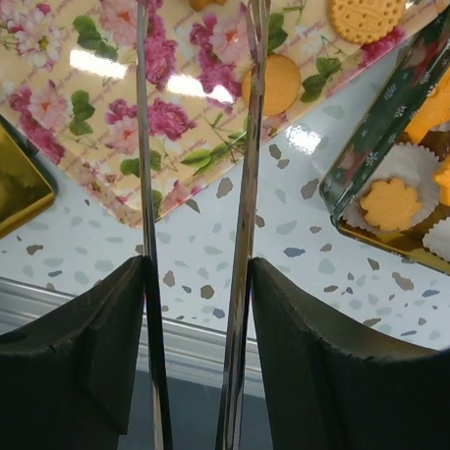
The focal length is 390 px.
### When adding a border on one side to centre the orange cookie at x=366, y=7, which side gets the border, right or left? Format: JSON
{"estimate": "right"}

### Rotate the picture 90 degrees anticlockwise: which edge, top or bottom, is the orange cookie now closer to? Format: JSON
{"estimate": "top"}

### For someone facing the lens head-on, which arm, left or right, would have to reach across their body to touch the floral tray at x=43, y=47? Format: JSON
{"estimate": "left"}

